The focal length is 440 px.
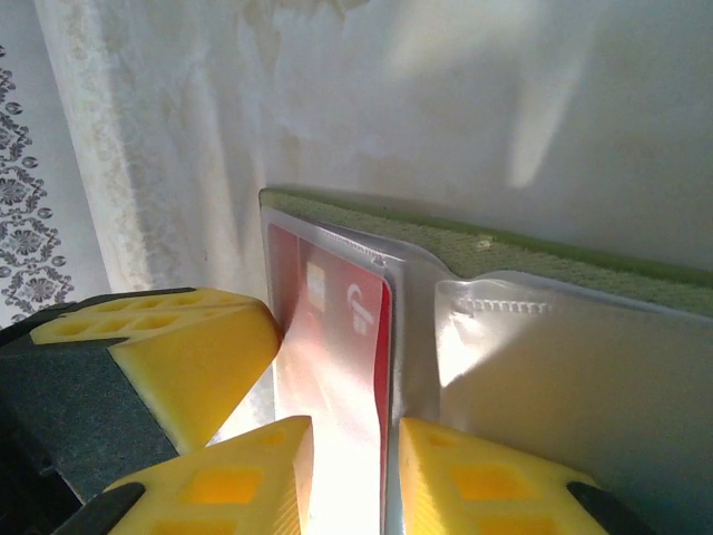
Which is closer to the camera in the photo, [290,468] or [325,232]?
[290,468]

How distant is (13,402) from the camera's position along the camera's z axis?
0.350 feet

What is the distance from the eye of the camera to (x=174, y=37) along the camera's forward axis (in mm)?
166

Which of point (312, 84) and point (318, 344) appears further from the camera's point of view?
point (318, 344)

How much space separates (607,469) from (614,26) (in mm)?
63

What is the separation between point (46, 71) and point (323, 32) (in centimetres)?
56.0

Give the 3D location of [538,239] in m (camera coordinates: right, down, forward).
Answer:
(0.028, -0.005, 0.068)

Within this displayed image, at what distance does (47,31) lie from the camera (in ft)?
1.373

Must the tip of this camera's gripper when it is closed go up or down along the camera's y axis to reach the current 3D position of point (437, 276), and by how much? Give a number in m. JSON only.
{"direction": "up", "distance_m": 0.034}

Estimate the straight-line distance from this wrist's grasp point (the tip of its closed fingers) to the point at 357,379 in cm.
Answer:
2.8

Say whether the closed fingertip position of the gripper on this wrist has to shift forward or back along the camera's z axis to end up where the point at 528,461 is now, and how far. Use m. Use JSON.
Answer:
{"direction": "back", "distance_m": 0.023}

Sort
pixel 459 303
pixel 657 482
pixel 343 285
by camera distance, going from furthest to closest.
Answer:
1. pixel 343 285
2. pixel 459 303
3. pixel 657 482

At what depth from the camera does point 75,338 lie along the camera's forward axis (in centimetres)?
11.5

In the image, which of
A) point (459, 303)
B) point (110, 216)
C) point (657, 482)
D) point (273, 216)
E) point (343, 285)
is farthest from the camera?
point (110, 216)

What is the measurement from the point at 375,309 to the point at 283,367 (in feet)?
0.219

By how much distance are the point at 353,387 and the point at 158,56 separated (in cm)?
16.2

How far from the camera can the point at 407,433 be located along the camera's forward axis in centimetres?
8.5

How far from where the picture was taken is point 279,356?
161mm

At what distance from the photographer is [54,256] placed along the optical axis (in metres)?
0.532

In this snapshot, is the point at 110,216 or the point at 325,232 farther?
the point at 110,216

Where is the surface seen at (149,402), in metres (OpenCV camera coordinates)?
(-0.049, 0.031, 0.103)

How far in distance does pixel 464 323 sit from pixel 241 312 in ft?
0.215

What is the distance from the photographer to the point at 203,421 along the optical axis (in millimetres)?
110

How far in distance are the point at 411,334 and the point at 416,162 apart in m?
0.037

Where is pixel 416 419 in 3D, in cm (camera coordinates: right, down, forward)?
(1.2, 3.0, 8.9)

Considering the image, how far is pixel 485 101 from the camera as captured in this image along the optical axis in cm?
6.9

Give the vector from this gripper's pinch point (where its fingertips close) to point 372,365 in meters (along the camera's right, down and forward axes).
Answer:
(0.003, -0.012, 0.019)
